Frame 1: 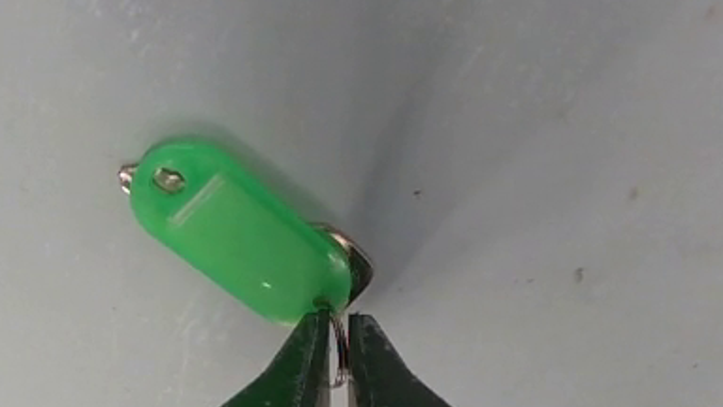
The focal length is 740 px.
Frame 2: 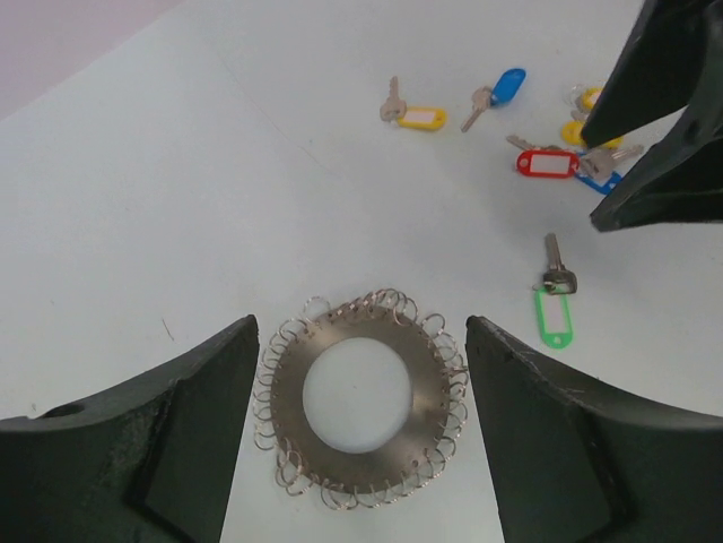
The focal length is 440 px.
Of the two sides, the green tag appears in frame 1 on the left.
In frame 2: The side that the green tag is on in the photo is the right.
